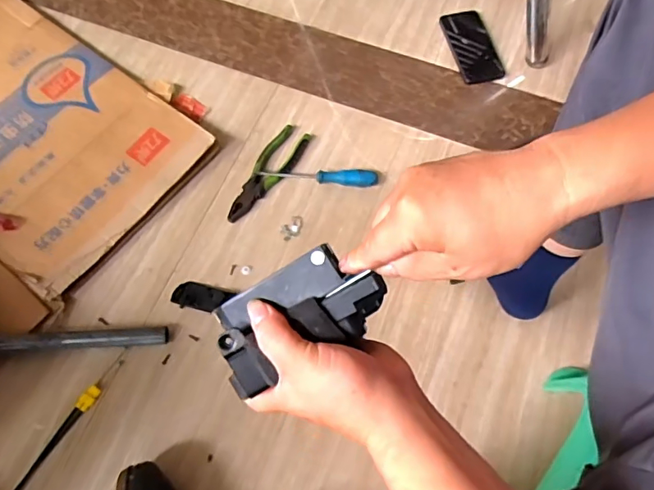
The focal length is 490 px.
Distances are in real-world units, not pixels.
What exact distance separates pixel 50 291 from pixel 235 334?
0.519 meters

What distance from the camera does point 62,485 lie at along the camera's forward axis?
2.111ft

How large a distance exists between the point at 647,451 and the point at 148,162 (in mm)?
742

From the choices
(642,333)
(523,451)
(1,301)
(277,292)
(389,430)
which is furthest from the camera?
(1,301)

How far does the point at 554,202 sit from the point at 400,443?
16.3cm

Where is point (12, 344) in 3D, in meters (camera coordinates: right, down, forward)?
(-0.437, 0.139, 0.676)

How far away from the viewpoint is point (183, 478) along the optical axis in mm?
634

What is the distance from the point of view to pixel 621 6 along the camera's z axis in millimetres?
369

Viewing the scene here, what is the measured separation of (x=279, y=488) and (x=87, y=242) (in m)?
0.462

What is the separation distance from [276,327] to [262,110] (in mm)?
622

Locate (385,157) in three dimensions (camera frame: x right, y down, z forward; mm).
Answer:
(100, -150, 834)

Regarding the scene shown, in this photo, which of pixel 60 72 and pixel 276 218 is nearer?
pixel 276 218

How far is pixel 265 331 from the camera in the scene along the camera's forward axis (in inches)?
12.48

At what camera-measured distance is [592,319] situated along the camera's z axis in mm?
719

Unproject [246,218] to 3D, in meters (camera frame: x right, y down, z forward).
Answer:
(-0.130, -0.043, 0.784)

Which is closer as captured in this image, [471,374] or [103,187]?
[471,374]

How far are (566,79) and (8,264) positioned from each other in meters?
1.016

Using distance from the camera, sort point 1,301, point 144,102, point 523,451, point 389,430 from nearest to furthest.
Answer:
point 389,430 < point 523,451 < point 1,301 < point 144,102

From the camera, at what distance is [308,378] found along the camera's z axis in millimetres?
306

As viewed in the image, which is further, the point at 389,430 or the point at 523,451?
the point at 523,451

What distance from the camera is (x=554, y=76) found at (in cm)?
92.0

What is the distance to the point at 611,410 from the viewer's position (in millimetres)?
405

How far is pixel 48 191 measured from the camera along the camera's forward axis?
78.5 cm
